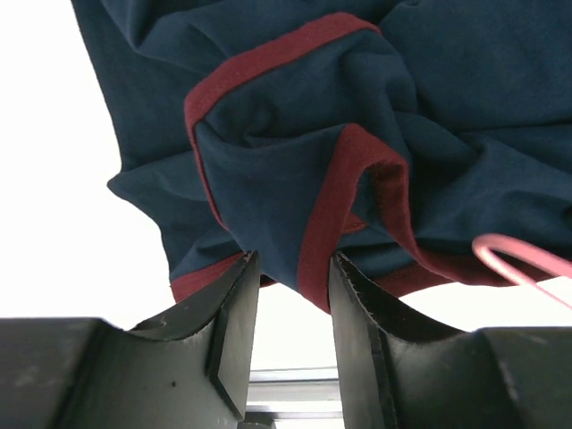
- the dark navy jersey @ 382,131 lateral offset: 29 mm to the right
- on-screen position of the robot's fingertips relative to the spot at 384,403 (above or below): above
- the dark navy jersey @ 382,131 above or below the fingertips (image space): above
